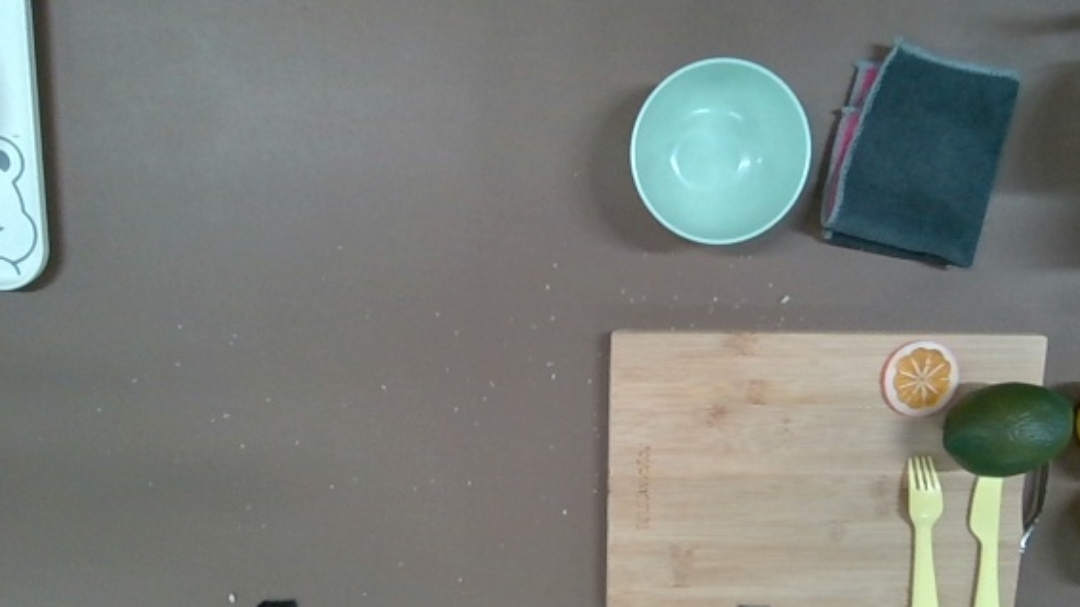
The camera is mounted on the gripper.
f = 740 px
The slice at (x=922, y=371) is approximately 5.6 cm in width.
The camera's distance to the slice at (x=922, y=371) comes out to 54.9 cm.
